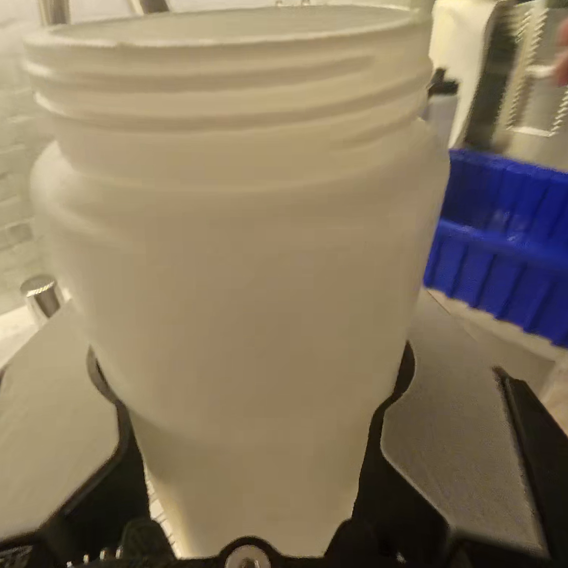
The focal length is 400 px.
- Give the depth of point <96, 483> relative to the camera.
A: 1.5 inches B: 2.4 inches C: 3.8 inches
- B: 2.4 inches
- Give the depth of point <444, 465> relative to the camera.
A: 2.7 inches B: 14.1 inches C: 8.1 inches D: 4.7 inches
- A: 2.7 inches
- Give the depth of point <56, 404> relative to the camera.
A: 4.3 inches B: 3.0 inches
- B: 3.0 inches
- Give the depth of point <449, 217> relative to the camera.
A: 3.4 inches B: 30.1 inches C: 14.6 inches D: 7.1 inches
- B: 30.1 inches
- Give the depth of point <86, 121> relative to the camera.
A: 2.9 inches B: 1.9 inches
- B: 1.9 inches
- Give the depth of point <484, 92> relative to the camera.
A: 20.7 inches B: 37.9 inches
- B: 37.9 inches
